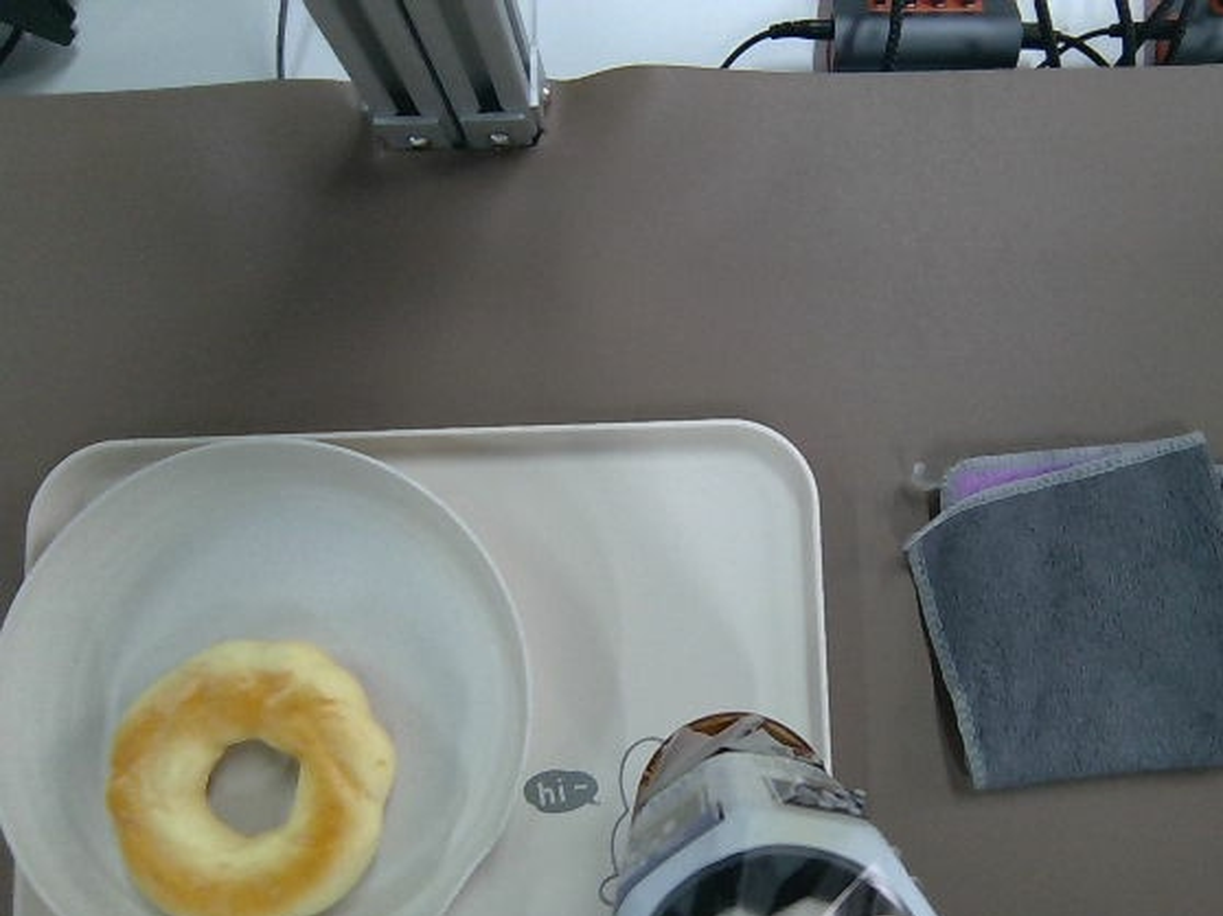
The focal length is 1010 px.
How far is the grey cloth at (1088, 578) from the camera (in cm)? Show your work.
True size ≈ 12.5 cm
Opposite edges: (1072, 449), (1113, 773)
Size in the image = √((1113 − 1072)² + (773 − 449)²) = 327 px
Depth = focal length × true size ÷ size in the image = 1010 × 12.5 ÷ 327 = 38.6 cm
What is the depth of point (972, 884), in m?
0.39
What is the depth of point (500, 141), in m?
0.41
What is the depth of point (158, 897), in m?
0.36
